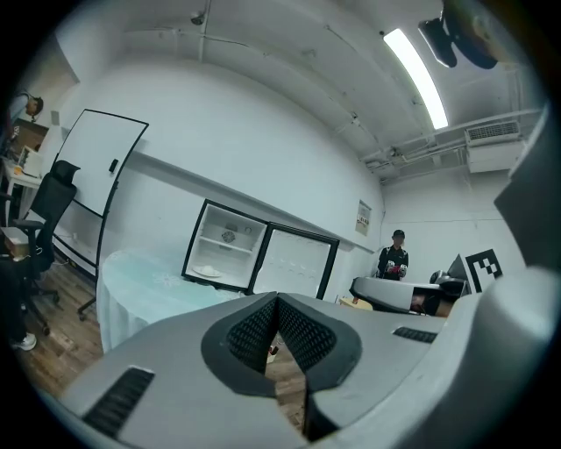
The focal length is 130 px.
Query: Where along the depth axis is the spot at x=325, y=272, counting from the camera?
Result: About 0.64 m.
Query: What's the distance from my viewpoint to the spot at x=295, y=128?
Result: 1.48 m from the camera.
Query: Need depth of the spot at x=232, y=289 from the camera.
Result: It's roughly 0.72 m from the lens.
Query: How far is the spot at x=322, y=147 from where the picture was taken?
Result: Roughly 1.66 m from the viewpoint.
